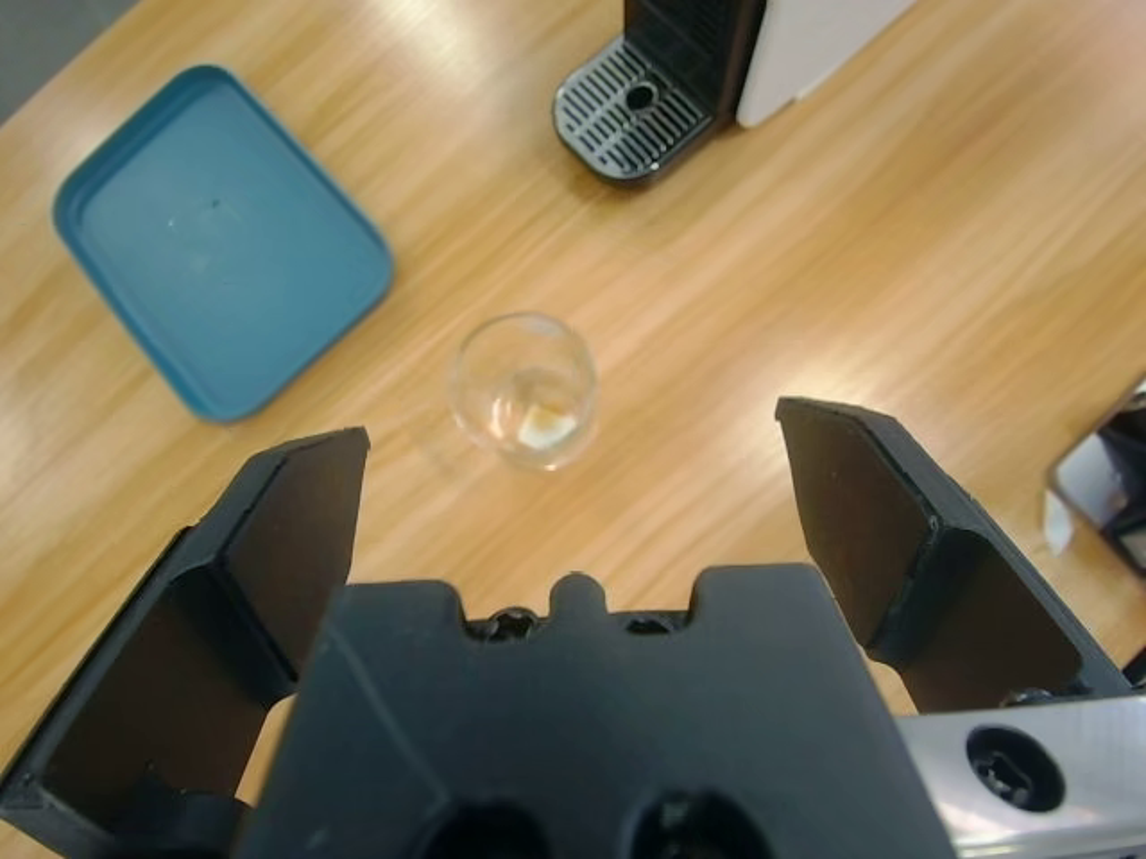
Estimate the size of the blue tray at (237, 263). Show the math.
Physical size ≈ 17.0 cm
Edge pixels: (126, 325), (311, 158)
Size in pixels = √((311 - 126)² + (325 - 158)²) = 249 px
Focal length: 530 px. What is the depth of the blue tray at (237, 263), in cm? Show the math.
Depth = focal length · physical size / size in pixels = 530 · 17.0 / 249 = 36.2 cm
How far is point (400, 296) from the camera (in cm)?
34.8
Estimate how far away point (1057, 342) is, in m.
0.313
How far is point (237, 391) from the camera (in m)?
0.348
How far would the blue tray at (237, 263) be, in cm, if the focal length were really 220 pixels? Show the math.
Depth = focal length · physical size / size in pixels = 220 · 17.0 / 249 = 15.0 cm
